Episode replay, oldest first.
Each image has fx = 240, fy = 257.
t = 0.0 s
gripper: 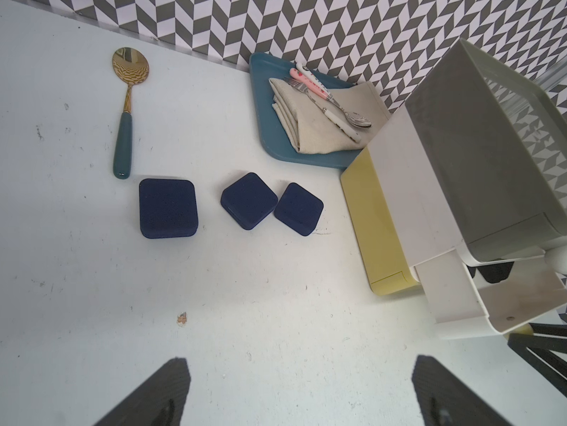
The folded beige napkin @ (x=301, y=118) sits 15 in from the camera.
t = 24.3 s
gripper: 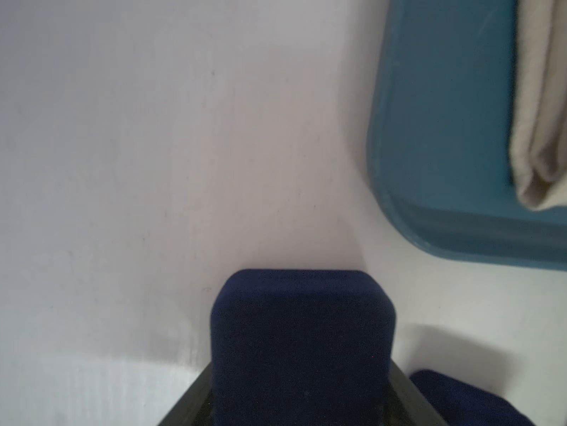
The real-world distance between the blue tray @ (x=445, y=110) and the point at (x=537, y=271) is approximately 3 in.
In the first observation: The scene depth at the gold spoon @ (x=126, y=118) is 12 in.
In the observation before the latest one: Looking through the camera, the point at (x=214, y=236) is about 11 in away.
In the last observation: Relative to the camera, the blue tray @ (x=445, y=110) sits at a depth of 3 in.
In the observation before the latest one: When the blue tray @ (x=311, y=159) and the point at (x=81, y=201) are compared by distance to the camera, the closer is the point at (x=81, y=201).
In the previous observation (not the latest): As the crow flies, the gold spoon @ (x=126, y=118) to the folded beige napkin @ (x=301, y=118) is 9 in.
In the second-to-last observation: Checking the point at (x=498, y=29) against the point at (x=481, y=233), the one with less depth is the point at (x=481, y=233).
